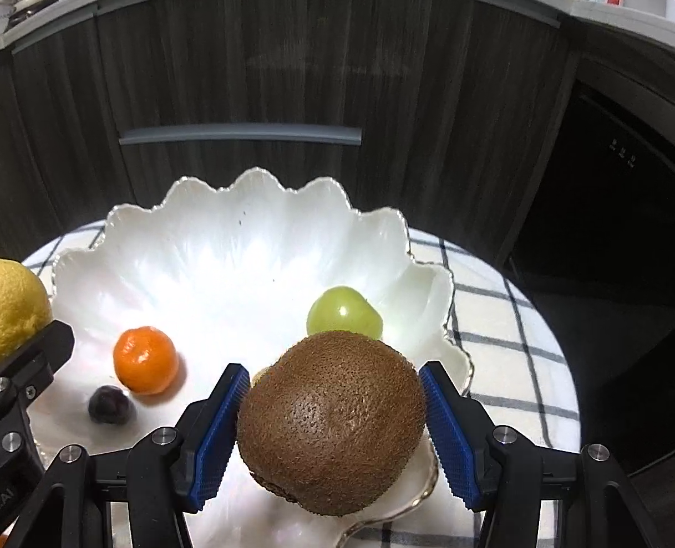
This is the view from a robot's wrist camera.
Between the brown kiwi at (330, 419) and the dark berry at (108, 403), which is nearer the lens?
The brown kiwi is nearer.

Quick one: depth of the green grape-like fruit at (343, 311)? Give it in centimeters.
Close to 20.1 centimeters.

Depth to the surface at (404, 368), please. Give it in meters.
Close to 0.100 meters.

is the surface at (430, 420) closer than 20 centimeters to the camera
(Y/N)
Y

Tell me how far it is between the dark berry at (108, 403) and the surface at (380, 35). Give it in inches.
About 25.4 inches apart.

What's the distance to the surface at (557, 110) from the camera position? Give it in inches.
Its depth is about 20.8 inches.

